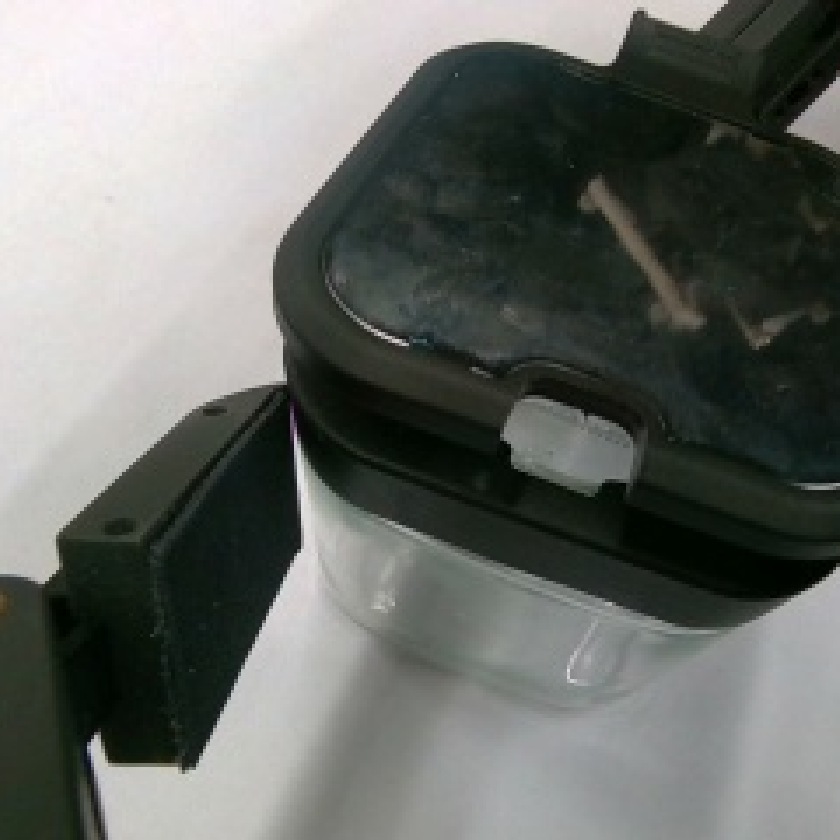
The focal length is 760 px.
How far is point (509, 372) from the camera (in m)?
0.09
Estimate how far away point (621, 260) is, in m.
0.09
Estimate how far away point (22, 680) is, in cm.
5.7
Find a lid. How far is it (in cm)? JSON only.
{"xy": [593, 271], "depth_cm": 8.4}
